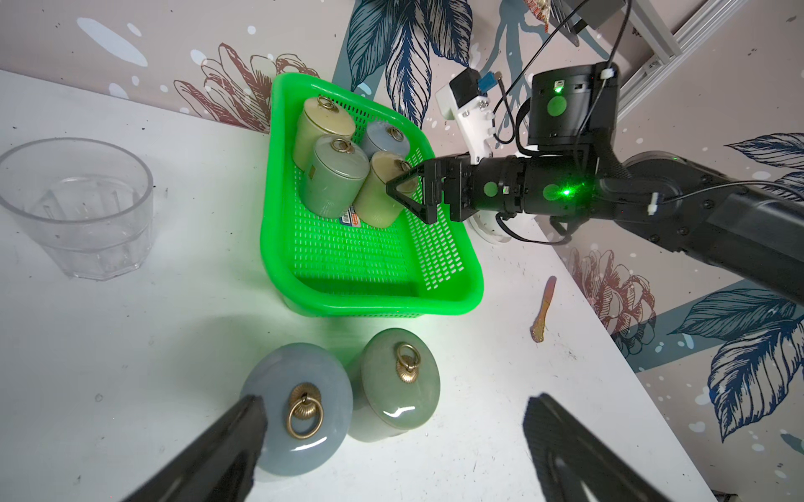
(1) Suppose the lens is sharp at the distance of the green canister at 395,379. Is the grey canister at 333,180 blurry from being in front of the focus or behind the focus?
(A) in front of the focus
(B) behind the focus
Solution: B
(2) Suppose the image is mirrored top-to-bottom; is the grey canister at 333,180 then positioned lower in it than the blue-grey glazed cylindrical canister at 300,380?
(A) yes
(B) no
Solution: A
